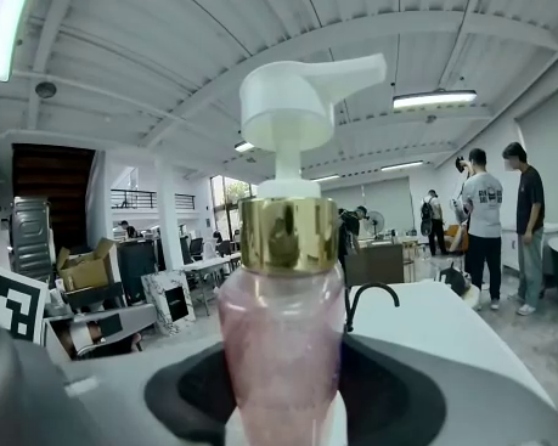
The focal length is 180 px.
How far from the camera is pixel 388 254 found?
216.9 centimetres

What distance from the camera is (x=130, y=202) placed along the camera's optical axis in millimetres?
7191

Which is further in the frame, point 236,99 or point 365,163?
point 365,163

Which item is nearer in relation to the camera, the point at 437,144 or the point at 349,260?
the point at 349,260

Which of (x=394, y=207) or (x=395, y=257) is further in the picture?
(x=394, y=207)

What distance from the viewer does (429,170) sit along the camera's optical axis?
14.575ft

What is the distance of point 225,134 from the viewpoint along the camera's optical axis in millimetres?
3039

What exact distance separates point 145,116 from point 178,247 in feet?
6.572

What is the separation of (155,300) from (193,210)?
234.86 inches

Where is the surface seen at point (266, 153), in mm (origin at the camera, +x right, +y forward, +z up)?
(-264, 3788, 1454)

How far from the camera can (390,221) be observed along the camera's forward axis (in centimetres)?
484.8

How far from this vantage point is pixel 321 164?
5.101m

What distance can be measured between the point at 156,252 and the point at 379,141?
201.51 inches

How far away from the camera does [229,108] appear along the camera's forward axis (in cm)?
238.2

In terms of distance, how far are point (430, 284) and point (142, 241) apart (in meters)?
3.667

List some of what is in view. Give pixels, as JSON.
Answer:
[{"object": "bottle", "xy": [281, 346]}]

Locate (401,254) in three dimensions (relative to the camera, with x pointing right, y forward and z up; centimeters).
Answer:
(160.8, 208.2, -38.8)

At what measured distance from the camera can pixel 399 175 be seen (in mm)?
4732
